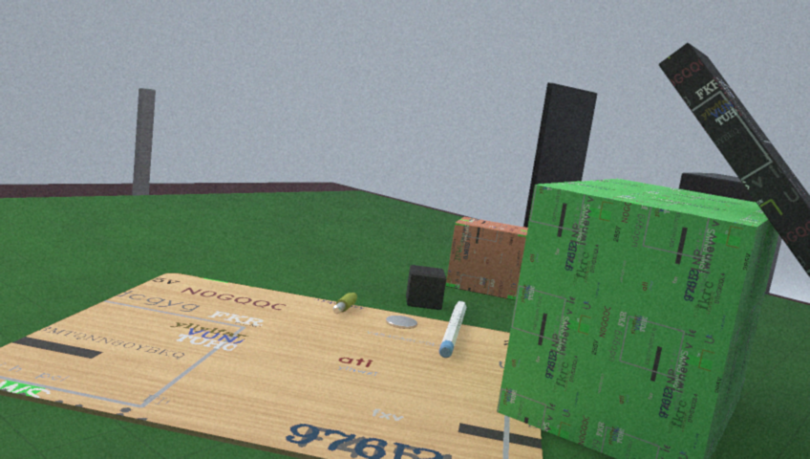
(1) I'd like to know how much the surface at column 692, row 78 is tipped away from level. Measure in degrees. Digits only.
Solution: 90
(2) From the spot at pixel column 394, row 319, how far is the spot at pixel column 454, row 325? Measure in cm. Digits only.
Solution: 4.0
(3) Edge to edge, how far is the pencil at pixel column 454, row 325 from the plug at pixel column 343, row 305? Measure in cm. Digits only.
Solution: 6.5
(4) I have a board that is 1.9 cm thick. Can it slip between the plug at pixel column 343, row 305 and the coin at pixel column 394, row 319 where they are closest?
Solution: yes
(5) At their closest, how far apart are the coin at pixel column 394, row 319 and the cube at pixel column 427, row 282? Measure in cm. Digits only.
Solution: 3.6
